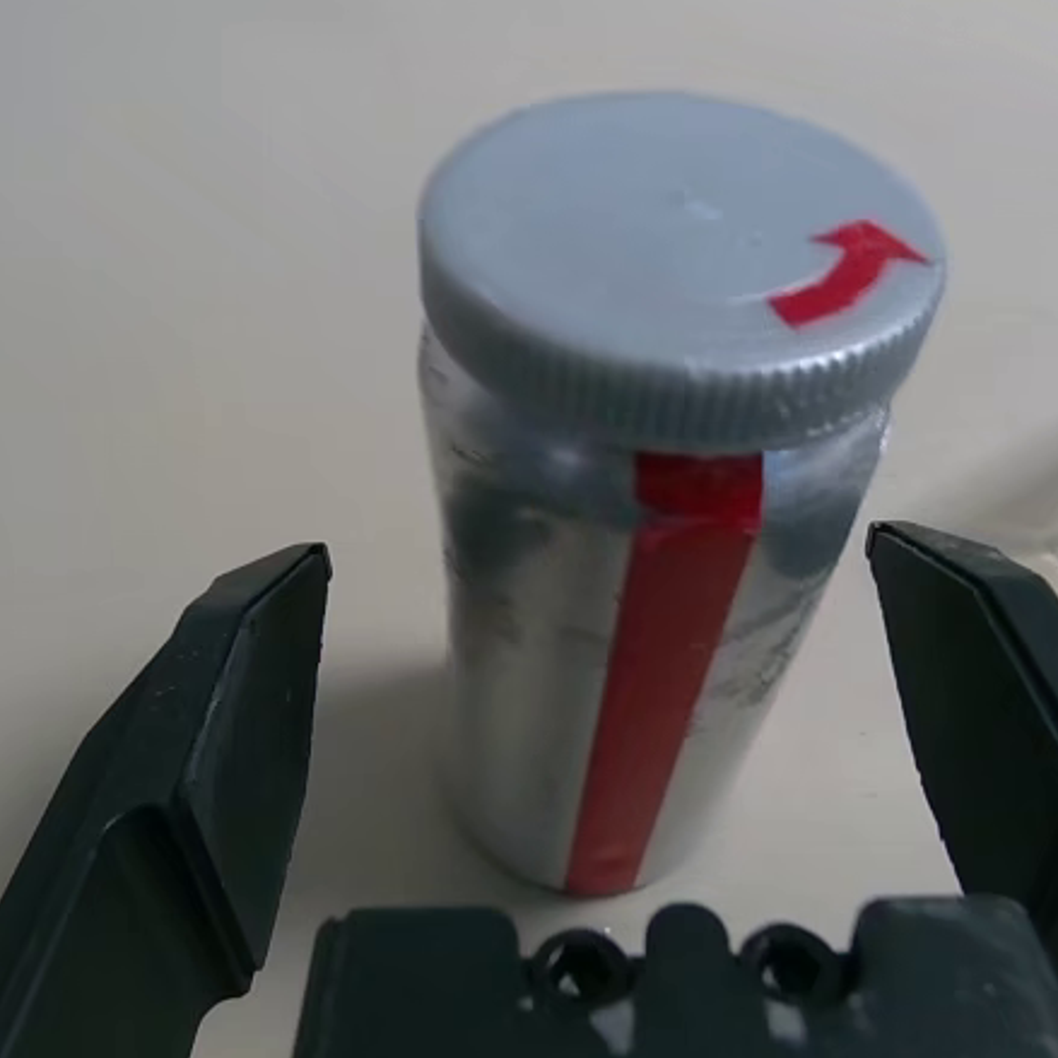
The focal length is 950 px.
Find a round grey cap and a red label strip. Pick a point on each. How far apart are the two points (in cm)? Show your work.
Round grey cap: at (671, 273), depth: about 7.7 cm
Red label strip: at (700, 509), depth: about 8.0 cm
Difference across the image: about 1.9 cm
Depth difference = 8.0 - 7.7 = 0.3 cm
Total distance = sqrt(difference across the image^2 + depth difference^2) = sqrt(1.9^2 + 0.3^2) = 1.9 cm
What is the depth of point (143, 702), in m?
0.086
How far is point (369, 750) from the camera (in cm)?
17.7
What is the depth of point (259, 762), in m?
0.095
